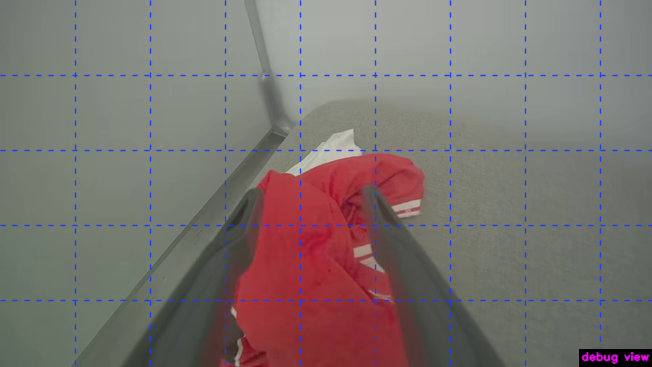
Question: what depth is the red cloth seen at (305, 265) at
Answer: 17 cm.

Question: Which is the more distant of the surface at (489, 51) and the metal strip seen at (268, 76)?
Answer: The metal strip seen at (268, 76).

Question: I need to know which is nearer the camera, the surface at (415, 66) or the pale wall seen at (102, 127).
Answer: The pale wall seen at (102, 127).

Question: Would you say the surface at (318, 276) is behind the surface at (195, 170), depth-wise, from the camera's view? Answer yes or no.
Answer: No.

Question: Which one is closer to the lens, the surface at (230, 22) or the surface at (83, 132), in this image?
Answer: The surface at (83, 132).

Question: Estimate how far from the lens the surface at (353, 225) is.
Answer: 24 cm.

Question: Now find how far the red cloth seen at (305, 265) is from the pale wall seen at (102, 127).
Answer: 39 cm.

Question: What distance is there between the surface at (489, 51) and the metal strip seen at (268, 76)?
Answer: 50 cm.

